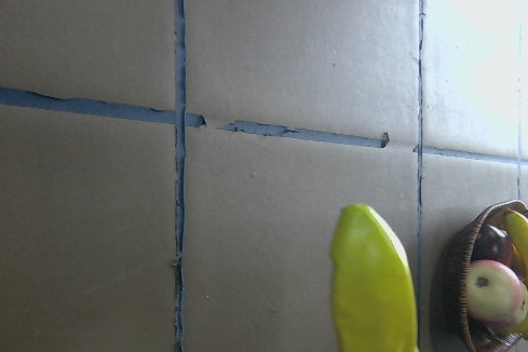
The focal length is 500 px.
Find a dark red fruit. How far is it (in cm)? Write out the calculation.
Pixel: (491, 244)
Edge pixels: (491, 259), (496, 227)
Size in the image = sqrt((496 - 491)**2 + (259 - 227)**2) = 32 px
Physical size ~ 4.6 cm
Distance = focal length * physical size / size in the image = 500 * 4.6 / 32 = 71.9 cm
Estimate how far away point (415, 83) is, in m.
0.64
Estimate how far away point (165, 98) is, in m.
0.37
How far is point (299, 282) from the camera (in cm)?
48.4
